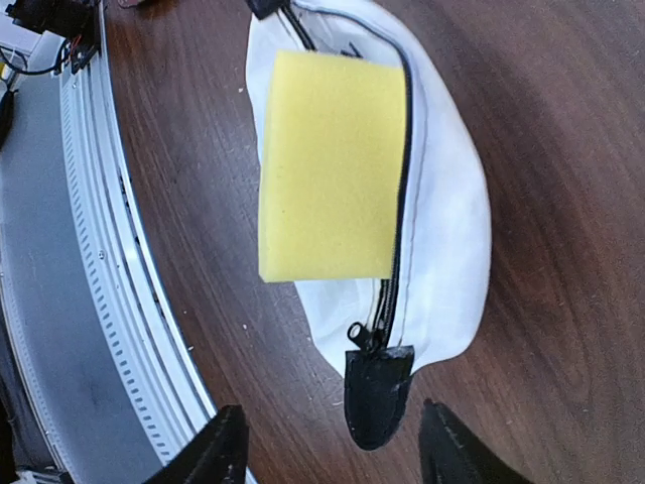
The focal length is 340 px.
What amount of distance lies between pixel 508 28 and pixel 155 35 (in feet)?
1.19

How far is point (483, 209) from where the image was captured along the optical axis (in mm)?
107

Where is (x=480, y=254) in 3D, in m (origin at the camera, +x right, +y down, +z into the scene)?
(0.052, 0.005, 0.108)

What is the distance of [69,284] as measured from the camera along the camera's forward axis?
0.36m

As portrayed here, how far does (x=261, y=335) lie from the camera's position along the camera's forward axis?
10.02 inches

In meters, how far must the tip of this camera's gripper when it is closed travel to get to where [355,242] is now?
0.06

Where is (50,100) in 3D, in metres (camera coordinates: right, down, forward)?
(-0.469, -0.236, 0.414)

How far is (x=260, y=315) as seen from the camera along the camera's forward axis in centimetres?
25.5

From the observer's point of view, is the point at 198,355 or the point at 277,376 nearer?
the point at 277,376

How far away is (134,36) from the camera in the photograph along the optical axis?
33.1 centimetres

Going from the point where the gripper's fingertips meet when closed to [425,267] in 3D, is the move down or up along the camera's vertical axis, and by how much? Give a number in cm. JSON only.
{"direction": "up", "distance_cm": 4.5}

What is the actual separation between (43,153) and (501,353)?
0.65 meters

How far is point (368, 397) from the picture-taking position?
108mm

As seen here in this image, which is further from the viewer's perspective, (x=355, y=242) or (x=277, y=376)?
(x=277, y=376)

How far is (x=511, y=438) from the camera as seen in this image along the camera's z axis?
0.06m

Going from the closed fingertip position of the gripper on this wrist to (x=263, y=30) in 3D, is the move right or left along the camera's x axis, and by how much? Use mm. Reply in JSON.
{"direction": "left", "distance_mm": 31}

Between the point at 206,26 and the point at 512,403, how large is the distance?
16.45 inches

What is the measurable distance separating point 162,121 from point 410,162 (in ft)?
0.94

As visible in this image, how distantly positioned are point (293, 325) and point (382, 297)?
140mm

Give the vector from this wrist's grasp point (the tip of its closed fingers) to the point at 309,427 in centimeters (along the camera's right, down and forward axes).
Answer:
(-1.5, 9.1, 14.7)

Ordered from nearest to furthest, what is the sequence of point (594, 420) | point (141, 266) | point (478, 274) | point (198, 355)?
1. point (478, 274)
2. point (594, 420)
3. point (198, 355)
4. point (141, 266)

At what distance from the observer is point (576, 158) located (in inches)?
6.87

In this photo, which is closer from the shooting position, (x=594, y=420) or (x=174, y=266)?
(x=594, y=420)

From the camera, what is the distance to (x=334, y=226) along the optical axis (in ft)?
0.38

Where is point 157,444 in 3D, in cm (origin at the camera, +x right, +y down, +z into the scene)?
(-4.1, 4.9, 6.5)

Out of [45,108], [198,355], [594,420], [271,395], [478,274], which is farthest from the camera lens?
[45,108]

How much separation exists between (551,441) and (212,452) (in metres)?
0.23
